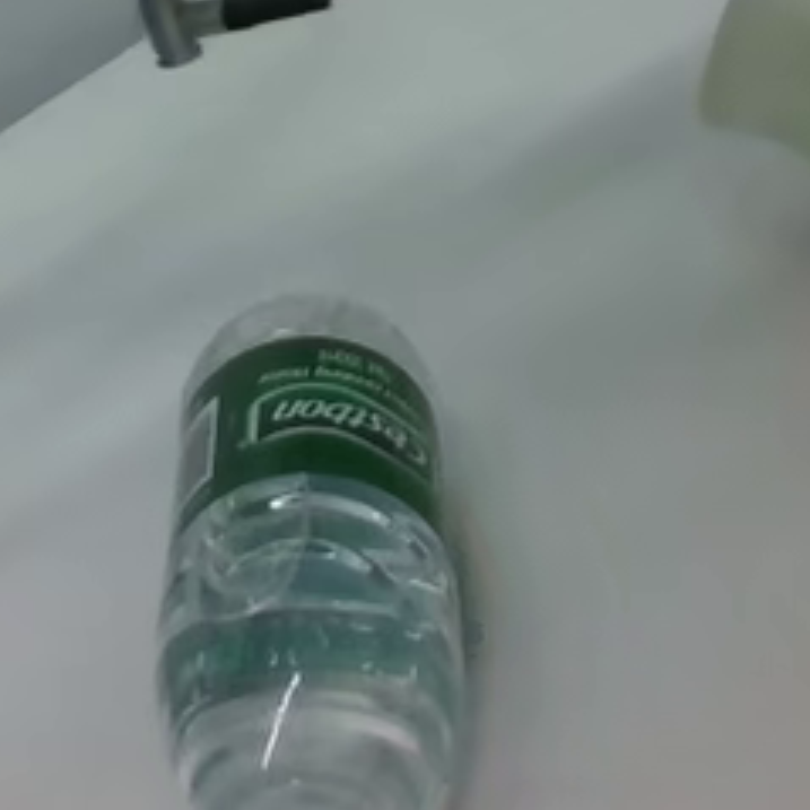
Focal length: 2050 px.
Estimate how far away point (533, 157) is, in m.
0.611
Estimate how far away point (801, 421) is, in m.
0.444
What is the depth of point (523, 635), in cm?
42.5
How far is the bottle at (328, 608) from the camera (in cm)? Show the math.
Physical span ≈ 5.7 cm
Endpoints: (164, 608), (459, 608)
Span in pixels = 459 - 164 = 295 px
Depth = focal length × physical span / span in pixels = 2050 × 5.7 / 295 = 39.6 cm
